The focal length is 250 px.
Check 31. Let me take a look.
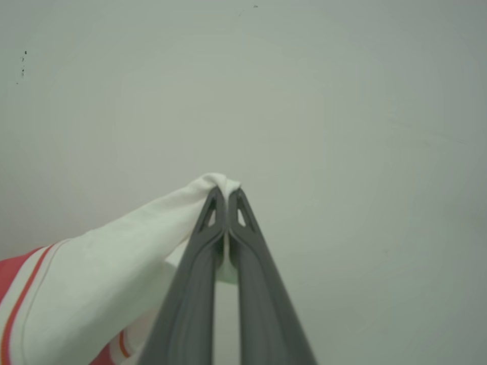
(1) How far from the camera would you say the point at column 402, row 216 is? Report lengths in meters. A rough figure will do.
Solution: 0.33 m
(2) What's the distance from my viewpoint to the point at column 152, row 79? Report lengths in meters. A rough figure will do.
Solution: 0.33 m
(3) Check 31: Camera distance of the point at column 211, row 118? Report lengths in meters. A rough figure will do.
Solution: 0.33 m
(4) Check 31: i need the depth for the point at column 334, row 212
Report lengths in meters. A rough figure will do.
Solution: 0.33 m
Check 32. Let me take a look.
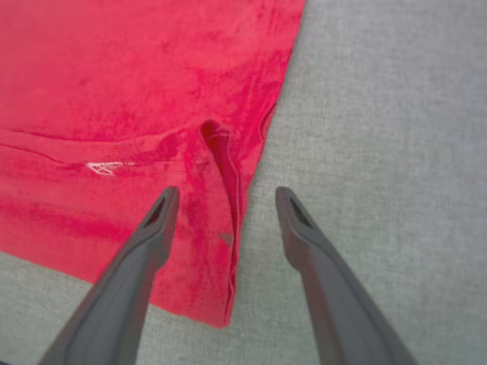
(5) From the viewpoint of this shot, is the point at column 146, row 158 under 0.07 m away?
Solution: no
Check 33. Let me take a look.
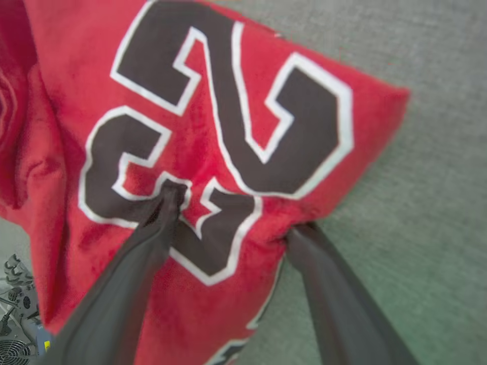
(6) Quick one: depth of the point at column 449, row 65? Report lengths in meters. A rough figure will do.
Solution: 0.08 m
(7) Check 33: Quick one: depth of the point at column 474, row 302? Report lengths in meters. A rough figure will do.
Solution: 0.08 m
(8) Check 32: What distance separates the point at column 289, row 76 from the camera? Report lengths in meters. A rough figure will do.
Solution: 0.15 m
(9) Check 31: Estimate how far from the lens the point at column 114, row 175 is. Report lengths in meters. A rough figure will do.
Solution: 0.33 m
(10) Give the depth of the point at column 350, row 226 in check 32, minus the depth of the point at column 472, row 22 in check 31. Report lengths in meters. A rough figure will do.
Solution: -0.18 m
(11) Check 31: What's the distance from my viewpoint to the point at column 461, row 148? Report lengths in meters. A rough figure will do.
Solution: 0.33 m
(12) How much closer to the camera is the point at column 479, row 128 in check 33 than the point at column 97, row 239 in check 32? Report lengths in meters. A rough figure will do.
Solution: 0.06 m
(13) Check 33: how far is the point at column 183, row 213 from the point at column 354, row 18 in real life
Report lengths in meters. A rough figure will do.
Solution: 0.09 m
